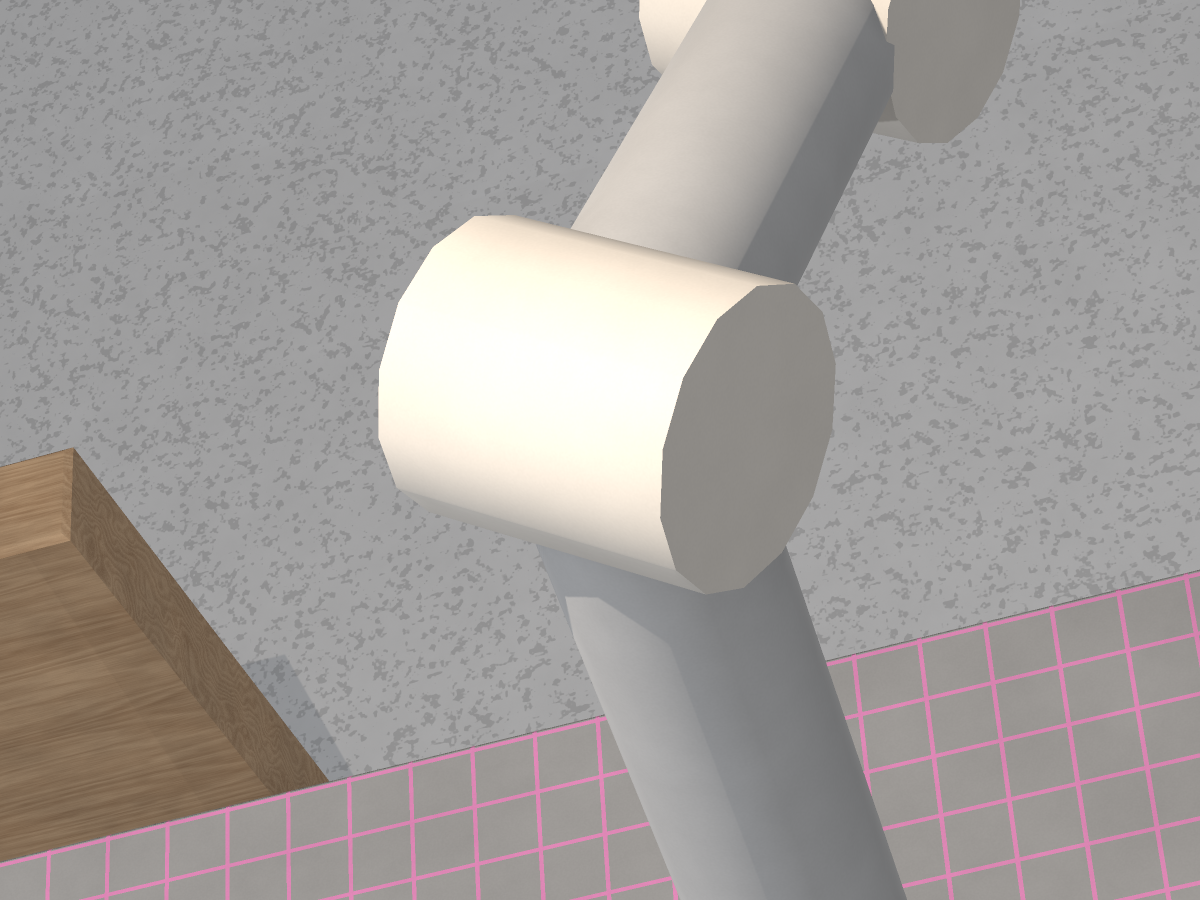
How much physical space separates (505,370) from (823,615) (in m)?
1.724

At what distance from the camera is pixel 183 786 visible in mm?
2445

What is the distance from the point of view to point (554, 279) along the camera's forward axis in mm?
1040

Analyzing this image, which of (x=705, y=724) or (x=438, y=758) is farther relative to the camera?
(x=438, y=758)

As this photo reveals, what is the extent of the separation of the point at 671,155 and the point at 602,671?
0.474 feet

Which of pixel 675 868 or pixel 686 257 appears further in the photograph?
pixel 675 868

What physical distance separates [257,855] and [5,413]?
1.584 meters

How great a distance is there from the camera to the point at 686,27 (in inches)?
49.23

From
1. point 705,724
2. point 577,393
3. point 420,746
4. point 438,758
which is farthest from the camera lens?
point 420,746

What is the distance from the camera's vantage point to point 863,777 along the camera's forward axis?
1.183m

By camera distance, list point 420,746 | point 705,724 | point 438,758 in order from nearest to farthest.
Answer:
point 705,724, point 438,758, point 420,746

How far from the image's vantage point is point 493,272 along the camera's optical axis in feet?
3.441

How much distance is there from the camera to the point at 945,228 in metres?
2.905

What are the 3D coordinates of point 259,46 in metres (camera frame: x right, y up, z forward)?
(-0.278, 0.329, 3.263)

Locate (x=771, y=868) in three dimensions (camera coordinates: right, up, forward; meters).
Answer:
(0.050, -0.121, 1.157)

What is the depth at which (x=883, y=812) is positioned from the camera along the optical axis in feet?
4.907

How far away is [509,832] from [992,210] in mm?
1425

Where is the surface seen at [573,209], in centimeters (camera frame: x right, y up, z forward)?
(-2.0, 18.3, 304.1)

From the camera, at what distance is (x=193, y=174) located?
3203mm

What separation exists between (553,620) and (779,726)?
1701 millimetres

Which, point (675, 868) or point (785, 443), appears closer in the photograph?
point (785, 443)

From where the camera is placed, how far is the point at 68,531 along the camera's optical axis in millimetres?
2245

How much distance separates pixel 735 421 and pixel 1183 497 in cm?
170.5
